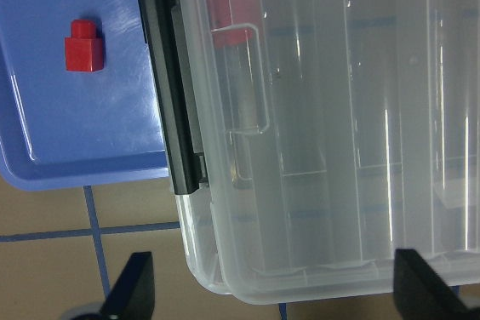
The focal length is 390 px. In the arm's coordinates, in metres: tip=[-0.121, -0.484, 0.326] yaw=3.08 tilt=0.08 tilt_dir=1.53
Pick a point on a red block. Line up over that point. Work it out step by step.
Red block: at (82, 50)
Where the gripper would land: (251, 111)
Error right in the picture: about -0.188 m
Error up in the picture: about 0.080 m
Picture right, in the arm's axes = (cos(yaw), sin(yaw)) = (cos(3.08), sin(3.08)) = (-0.998, 0.062)
Picture up, in the arm's axes = (-sin(yaw), cos(yaw)) = (-0.062, -0.998)
Move = error right * picture right + error up * picture up = -0.188 * (-0.998, 0.062) + 0.080 * (-0.062, -0.998) = (0.183, -0.091) m
New position = tip + move = (-0.121, -0.484) + (0.183, -0.091) = (0.062, -0.575) m
Length of the move = sqrt(0.183^2 + (-0.091)^2) = 0.204 m
Lined up before moving (within 0.02 m)? 0.204 >= 0.02, so no
